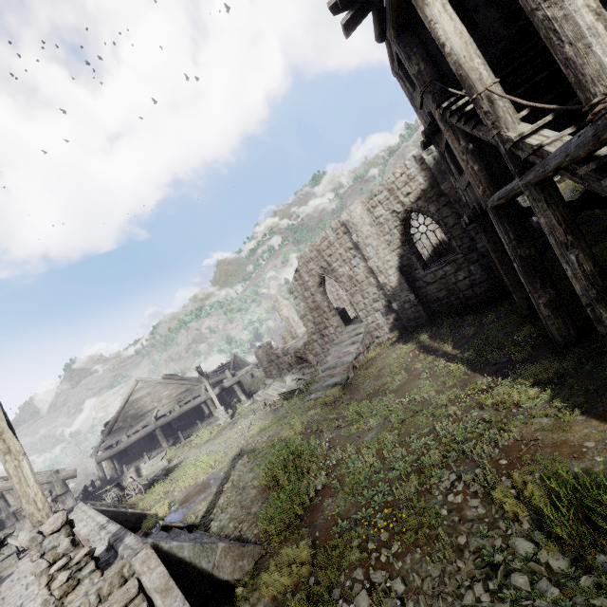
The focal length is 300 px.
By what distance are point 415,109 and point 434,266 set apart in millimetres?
7311

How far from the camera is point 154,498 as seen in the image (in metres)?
13.3

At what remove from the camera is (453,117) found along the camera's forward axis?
694cm

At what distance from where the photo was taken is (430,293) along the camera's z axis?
1534 centimetres

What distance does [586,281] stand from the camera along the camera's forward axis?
514 cm

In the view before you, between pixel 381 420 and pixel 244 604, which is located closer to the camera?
pixel 244 604

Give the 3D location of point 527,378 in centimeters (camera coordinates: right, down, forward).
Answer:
(489, 164, 661)

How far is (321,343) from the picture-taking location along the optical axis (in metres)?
21.2

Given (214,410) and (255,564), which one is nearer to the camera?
(255,564)

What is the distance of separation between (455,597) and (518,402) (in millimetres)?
3865

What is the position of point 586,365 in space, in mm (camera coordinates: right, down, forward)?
(5593, 1227, 5996)

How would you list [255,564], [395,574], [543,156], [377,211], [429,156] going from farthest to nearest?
[377,211] → [429,156] → [255,564] → [543,156] → [395,574]

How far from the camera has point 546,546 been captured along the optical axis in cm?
326

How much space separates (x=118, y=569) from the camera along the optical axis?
15.1 ft

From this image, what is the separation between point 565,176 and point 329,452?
7852 mm

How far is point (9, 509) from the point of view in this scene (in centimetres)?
1691

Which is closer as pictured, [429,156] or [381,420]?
[381,420]

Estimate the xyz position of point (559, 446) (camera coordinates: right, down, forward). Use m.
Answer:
(3.84, 2.14, 4.56)

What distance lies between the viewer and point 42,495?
500cm

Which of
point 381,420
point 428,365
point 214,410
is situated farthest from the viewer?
point 214,410

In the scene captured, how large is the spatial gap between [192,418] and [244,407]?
5.11 meters

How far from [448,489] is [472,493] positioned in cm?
42

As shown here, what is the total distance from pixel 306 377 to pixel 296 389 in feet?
10.1
